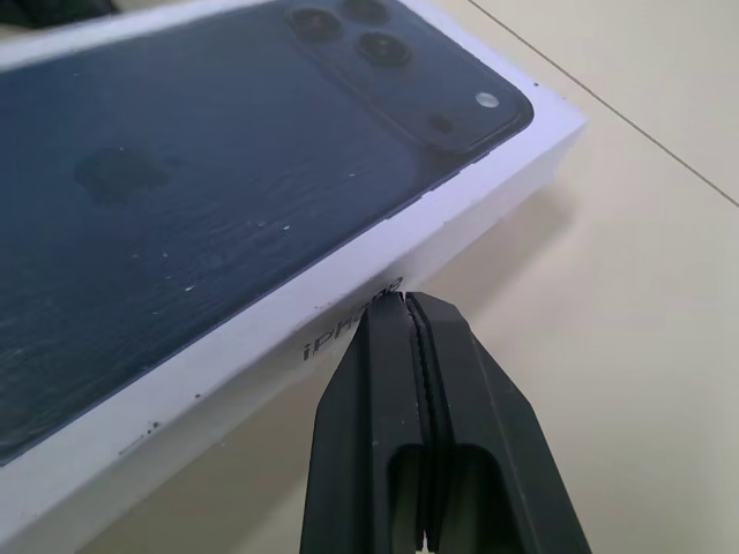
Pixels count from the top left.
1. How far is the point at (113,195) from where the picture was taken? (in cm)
9.0 cm
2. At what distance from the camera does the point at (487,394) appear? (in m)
0.065 m
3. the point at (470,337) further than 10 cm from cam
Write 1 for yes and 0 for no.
0
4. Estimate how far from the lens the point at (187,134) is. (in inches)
3.9 in
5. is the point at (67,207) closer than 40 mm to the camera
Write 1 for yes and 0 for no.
0
